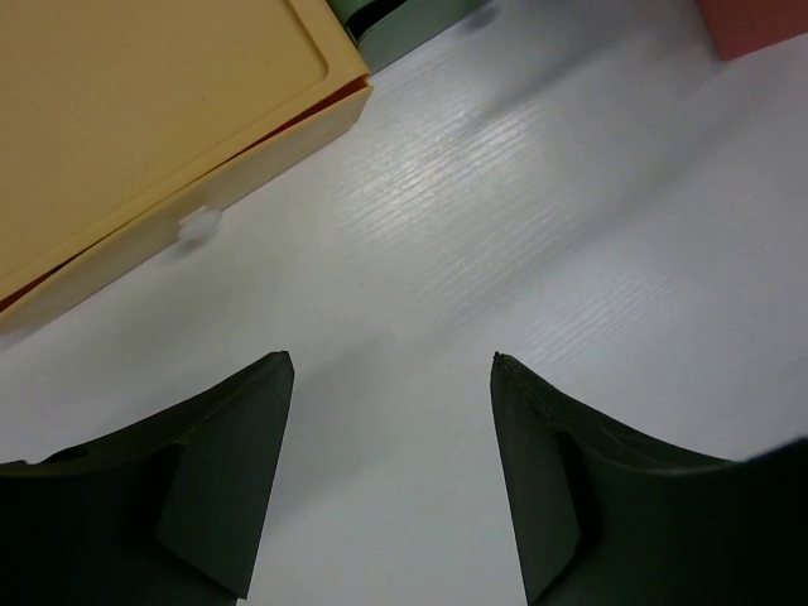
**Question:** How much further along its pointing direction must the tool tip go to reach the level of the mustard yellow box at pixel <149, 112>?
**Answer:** 8.8cm forward.

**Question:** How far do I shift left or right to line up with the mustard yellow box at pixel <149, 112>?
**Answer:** Just about 8.8cm left.

